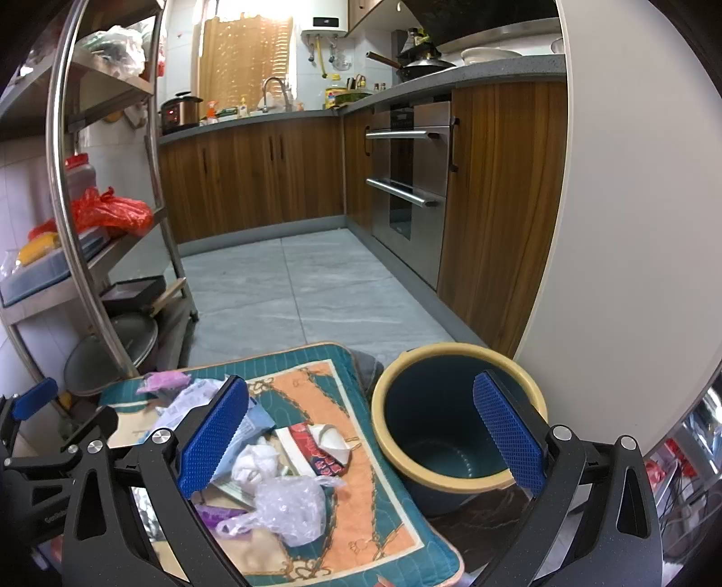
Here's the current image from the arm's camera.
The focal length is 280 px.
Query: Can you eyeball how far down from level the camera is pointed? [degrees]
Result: 31°
